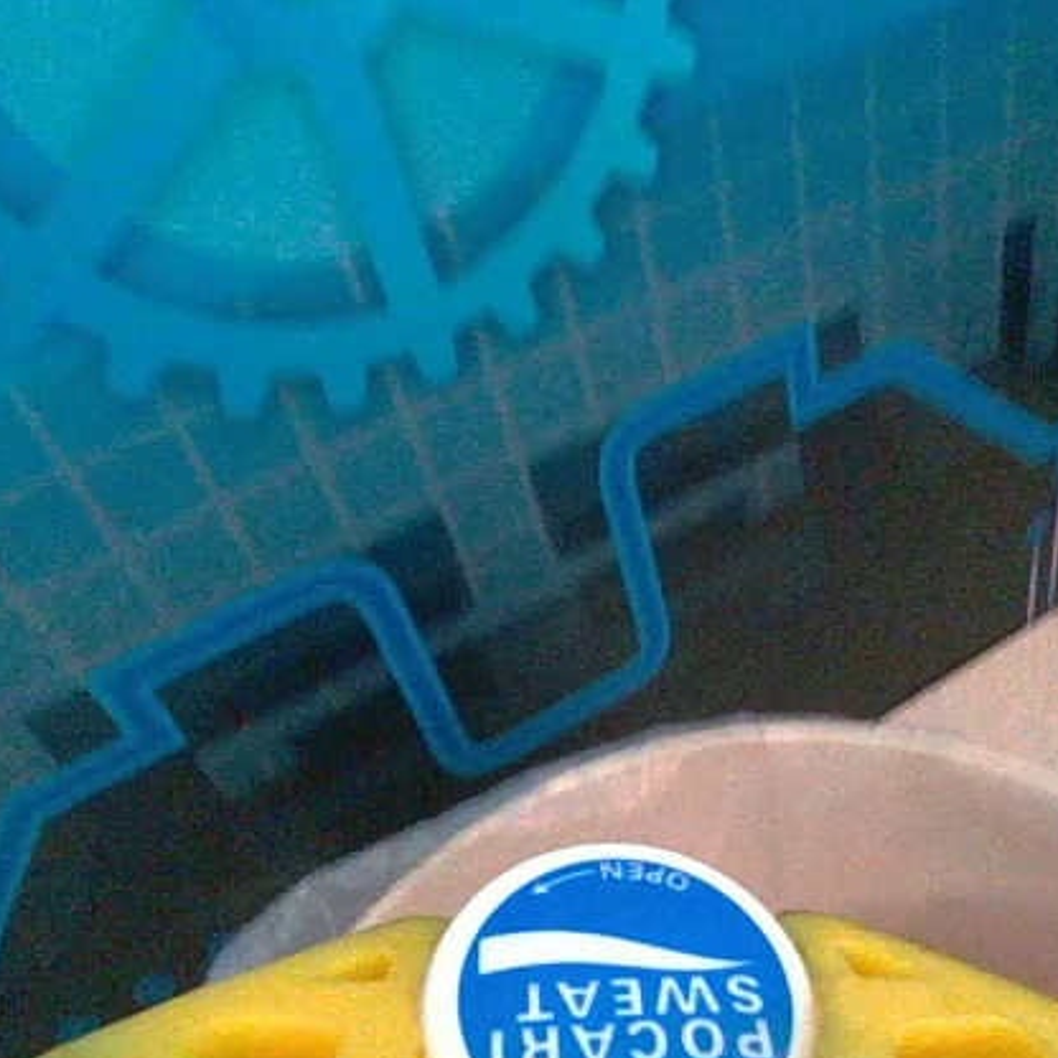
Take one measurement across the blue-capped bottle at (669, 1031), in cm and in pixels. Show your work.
Real span ≈ 2.8 cm
Endpoints: (423, 1031), (812, 1031)
Span in pixels = 812 - 423 = 389 px
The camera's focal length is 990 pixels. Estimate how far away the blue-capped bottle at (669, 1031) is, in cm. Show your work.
Depth = focal length · real span / span in pixels = 990 · 2.8 / 389 = 7.1 cm
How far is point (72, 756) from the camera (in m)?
0.381
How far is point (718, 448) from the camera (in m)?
0.459
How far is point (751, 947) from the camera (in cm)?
7.6
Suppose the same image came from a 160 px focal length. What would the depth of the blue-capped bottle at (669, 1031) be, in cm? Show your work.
Depth = focal length · real span / span in pixels = 160 · 2.8 / 389 = 1.2 cm
